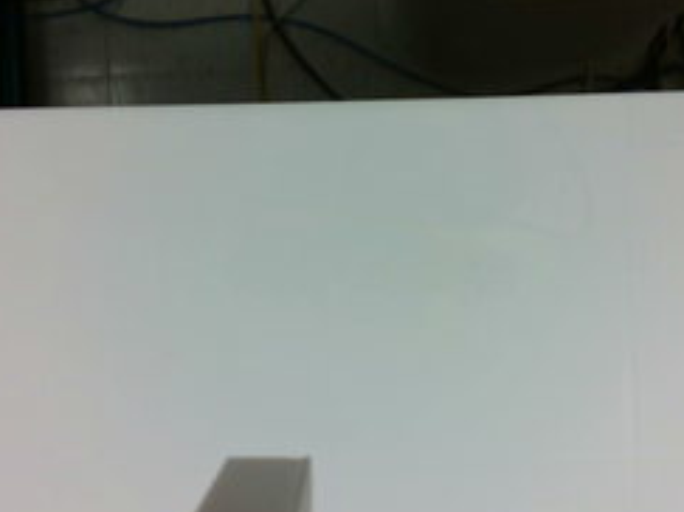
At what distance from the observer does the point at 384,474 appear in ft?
1.241

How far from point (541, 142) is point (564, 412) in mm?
118

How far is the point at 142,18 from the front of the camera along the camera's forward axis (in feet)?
4.308

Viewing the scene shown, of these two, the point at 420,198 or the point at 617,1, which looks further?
the point at 617,1

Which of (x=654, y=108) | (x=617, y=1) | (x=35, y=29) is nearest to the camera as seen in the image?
(x=654, y=108)

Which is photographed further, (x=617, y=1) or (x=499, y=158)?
(x=617, y=1)

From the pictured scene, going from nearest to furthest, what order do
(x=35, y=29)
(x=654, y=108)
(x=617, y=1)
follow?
(x=654, y=108), (x=617, y=1), (x=35, y=29)

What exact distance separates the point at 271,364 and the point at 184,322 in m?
0.042

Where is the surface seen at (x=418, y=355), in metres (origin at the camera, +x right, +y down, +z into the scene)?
(0.033, 0.044, 0.375)

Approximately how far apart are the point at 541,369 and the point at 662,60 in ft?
3.457

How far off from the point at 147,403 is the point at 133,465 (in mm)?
28

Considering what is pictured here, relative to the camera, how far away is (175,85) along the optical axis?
1320 millimetres

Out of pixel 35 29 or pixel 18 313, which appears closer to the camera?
pixel 18 313

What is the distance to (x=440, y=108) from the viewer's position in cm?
36.9

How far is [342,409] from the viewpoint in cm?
37.7

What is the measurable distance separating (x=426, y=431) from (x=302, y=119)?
0.479 feet

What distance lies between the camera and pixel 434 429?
377mm

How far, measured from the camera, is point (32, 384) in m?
0.379

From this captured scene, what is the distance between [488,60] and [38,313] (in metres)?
0.890

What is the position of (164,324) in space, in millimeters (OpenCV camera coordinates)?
(-77, 30, 376)

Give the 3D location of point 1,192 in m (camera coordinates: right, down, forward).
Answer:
(-0.146, -0.027, 0.374)

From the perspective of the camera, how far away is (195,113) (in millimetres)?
371

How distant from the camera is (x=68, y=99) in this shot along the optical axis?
1.329 metres
